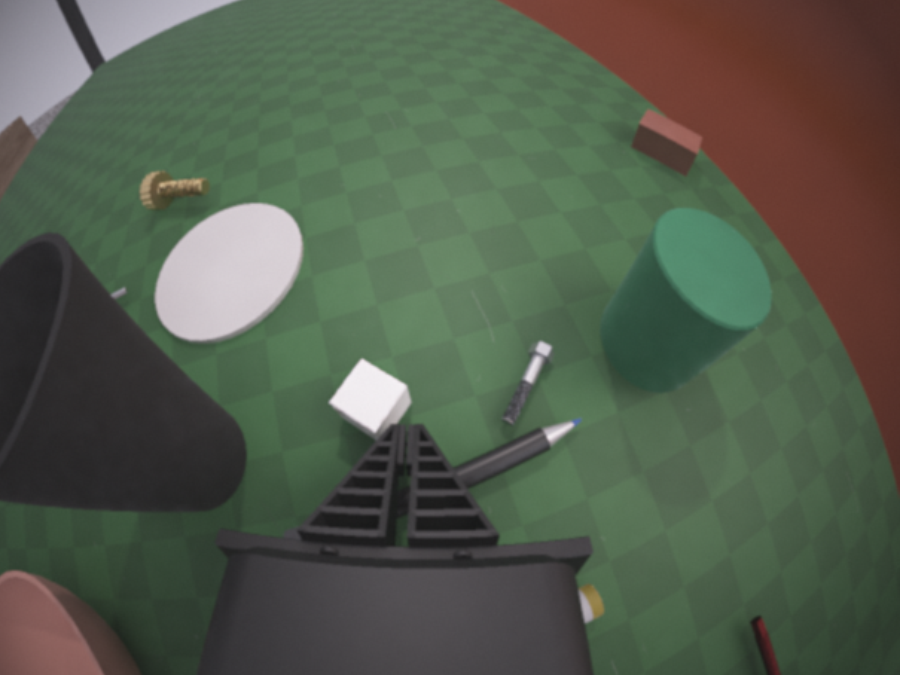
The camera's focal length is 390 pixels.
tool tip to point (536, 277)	4.0 in
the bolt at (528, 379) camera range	6.2 in
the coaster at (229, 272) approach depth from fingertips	3.2 in
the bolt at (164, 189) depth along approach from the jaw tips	5.5 in
